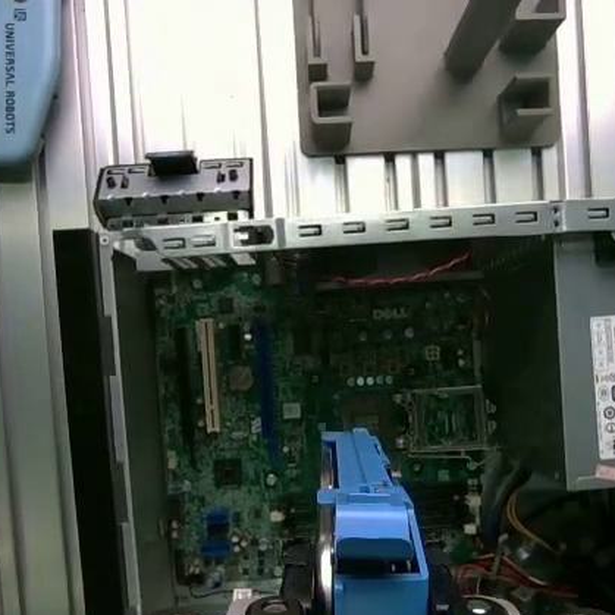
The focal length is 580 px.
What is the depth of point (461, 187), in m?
0.463
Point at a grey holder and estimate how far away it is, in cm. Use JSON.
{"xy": [398, 74], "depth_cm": 45.5}
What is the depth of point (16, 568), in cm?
46.4
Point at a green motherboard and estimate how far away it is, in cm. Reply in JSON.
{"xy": [270, 360], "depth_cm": 44.4}
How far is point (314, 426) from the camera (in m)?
0.448
